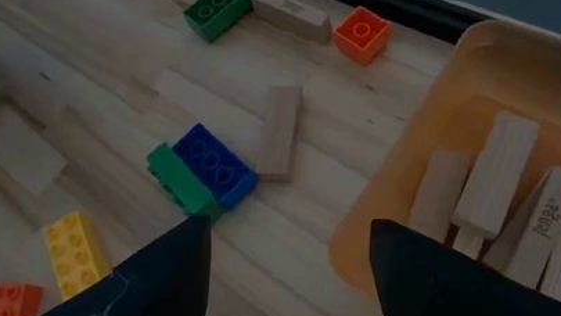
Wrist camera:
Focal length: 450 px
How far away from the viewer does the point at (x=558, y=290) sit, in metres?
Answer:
Roughly 0.242 m.
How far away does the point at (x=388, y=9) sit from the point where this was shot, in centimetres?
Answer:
Roughly 37.0 cm.
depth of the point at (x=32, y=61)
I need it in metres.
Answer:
Roughly 0.452 m.
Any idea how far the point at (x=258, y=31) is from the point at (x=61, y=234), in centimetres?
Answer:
Roughly 23.8 cm.
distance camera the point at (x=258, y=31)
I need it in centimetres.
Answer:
Roughly 40.6 cm.
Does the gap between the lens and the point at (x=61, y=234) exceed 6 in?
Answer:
Yes.
